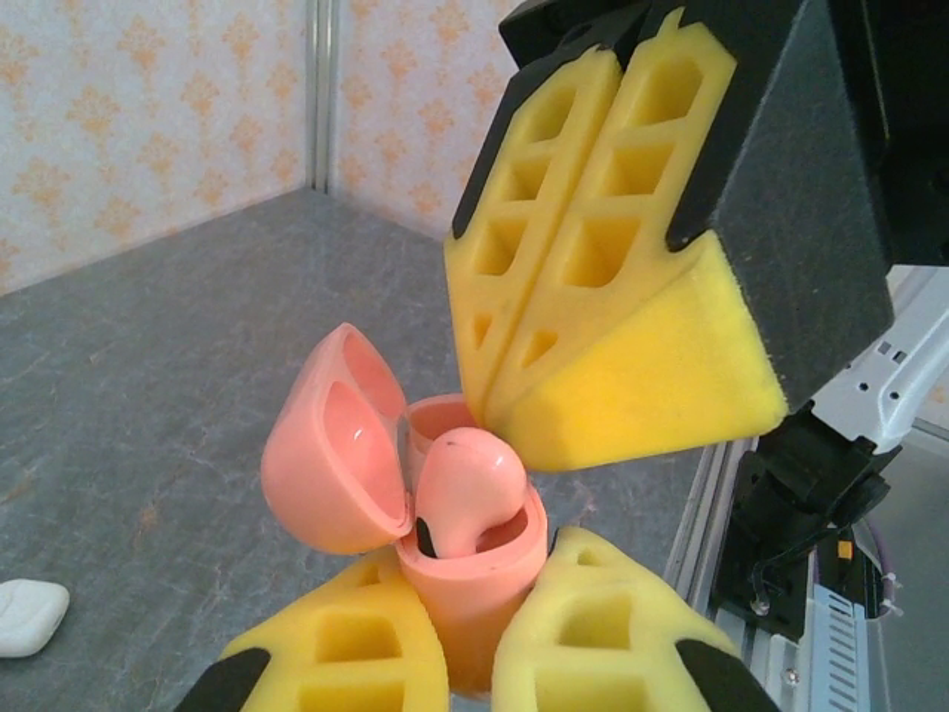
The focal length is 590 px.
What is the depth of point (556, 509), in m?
0.510
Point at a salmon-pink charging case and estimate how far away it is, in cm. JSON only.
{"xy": [331, 473], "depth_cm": 6.7}
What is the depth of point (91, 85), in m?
0.616
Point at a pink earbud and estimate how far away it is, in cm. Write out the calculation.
Location: (472, 478)
Edge pixels: (471, 427), (471, 554)
Apparent size = 554 − 427 = 127 px
True size ≈ 1.7 cm
Depth = focal length × true size / apparent size = 590 × 1.7 / 127 = 7.9 cm
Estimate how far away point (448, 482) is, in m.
0.076
